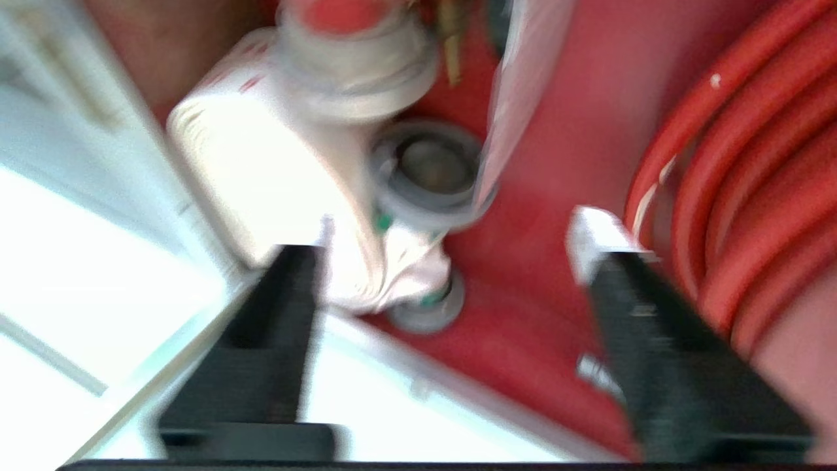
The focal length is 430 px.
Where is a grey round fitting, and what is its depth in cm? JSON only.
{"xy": [422, 319], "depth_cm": 52.5}
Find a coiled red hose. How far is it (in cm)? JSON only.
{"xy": [754, 220], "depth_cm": 20.5}
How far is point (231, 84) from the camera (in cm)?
30.8
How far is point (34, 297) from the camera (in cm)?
56.8
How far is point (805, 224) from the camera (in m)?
0.186
